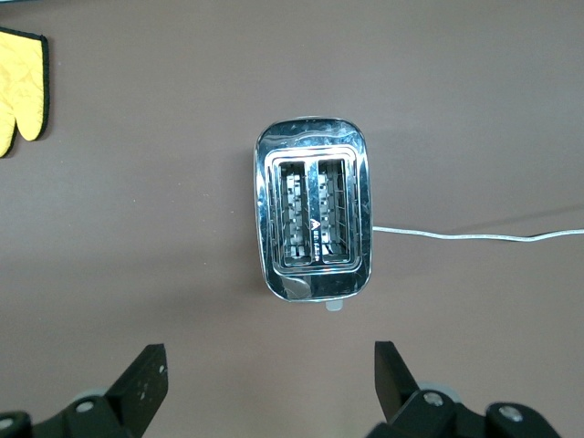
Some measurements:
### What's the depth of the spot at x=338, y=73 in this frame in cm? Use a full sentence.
From where the picture was taken, the spot at x=338, y=73 is about 63.3 centimeters away.

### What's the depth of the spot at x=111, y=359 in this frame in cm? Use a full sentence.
From where the picture was taken, the spot at x=111, y=359 is about 67.0 centimeters away.

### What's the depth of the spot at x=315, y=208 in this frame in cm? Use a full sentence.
From where the picture was taken, the spot at x=315, y=208 is about 47.5 centimeters away.

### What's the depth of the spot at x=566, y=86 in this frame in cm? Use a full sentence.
From where the picture was taken, the spot at x=566, y=86 is about 63.7 centimeters away.

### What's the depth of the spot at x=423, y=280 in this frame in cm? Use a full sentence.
From where the picture was taken, the spot at x=423, y=280 is about 66.7 centimeters away.

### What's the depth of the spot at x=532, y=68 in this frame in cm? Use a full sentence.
From where the picture was taken, the spot at x=532, y=68 is about 63.5 centimeters away.

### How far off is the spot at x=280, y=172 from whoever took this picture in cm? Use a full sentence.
The spot at x=280, y=172 is at a depth of 47.5 centimeters.

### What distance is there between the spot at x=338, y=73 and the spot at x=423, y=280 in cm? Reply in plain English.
Straight-line distance, the spot at x=338, y=73 to the spot at x=423, y=280: 41.4 centimeters.

